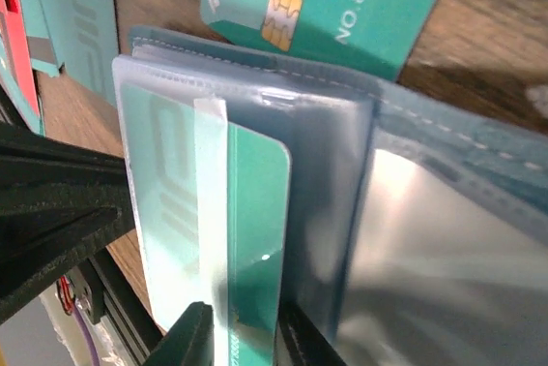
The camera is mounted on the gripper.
TCP lateral offset to the teal-green credit card at [360, 17]: 0.019 meters to the right
the teal-green credit card at [360, 17] distance from lens: 0.063 meters
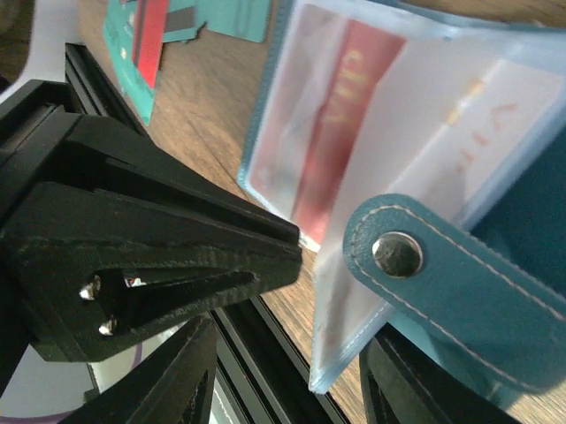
TCP lateral offset to the small metal snap at [398, 253]: 0.021 meters to the right
the red VIP card at [146, 39] distance from lens: 0.277 meters
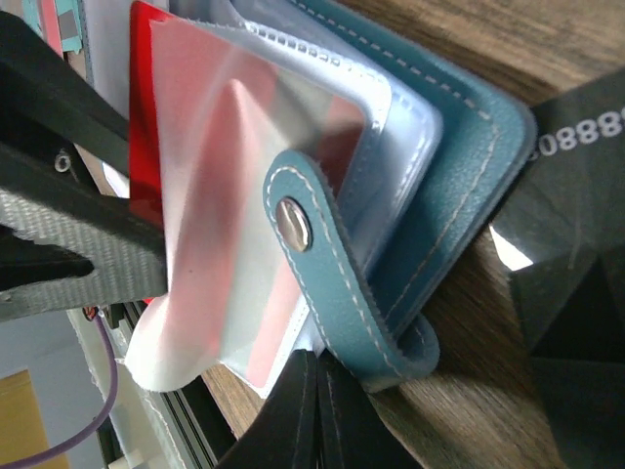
TCP lateral offset to the black card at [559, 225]: 0.032 meters to the right
the black card distance from lens: 0.051 meters
